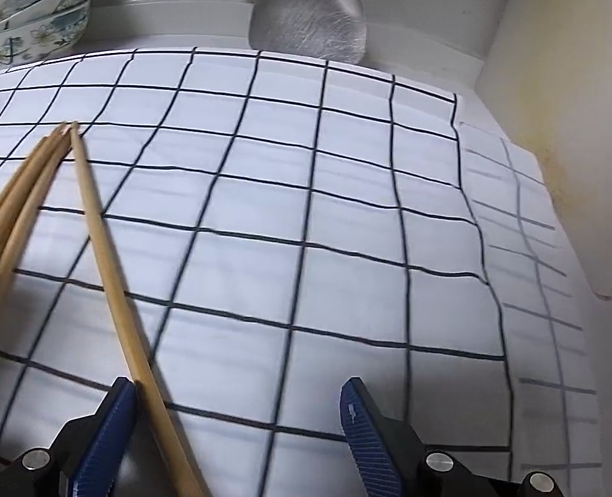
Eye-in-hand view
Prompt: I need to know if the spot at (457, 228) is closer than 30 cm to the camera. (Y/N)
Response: Y

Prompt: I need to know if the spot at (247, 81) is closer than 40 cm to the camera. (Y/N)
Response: Y

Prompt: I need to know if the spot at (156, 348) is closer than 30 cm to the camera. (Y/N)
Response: Y

